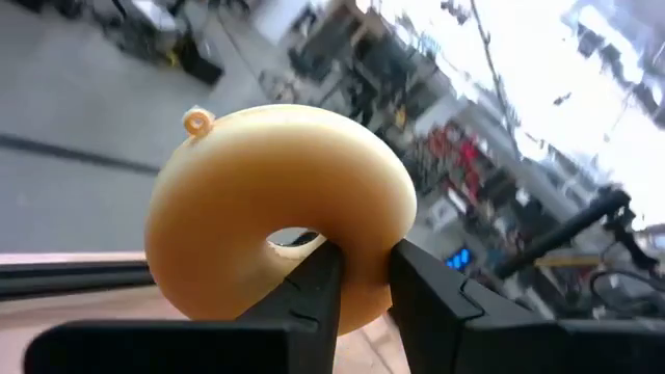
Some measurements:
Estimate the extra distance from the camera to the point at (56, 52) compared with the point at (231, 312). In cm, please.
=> 184 cm.
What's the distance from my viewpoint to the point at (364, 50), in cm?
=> 411 cm.
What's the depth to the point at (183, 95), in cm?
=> 270 cm.
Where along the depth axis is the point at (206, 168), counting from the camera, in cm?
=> 9 cm.
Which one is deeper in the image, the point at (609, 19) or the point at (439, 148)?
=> The point at (439, 148).
